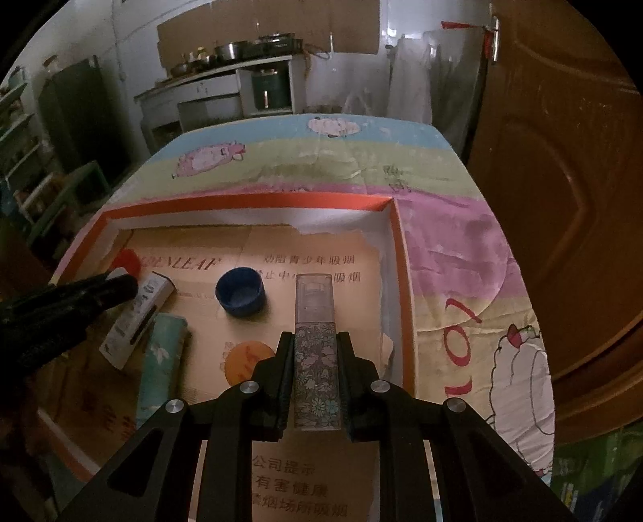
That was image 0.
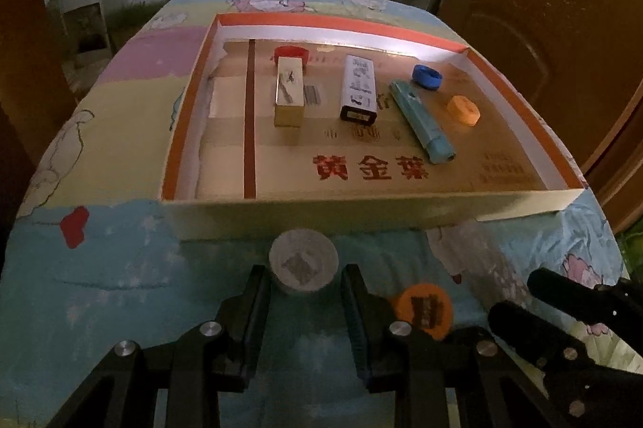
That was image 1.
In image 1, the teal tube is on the right.
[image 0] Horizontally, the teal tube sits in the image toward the left.
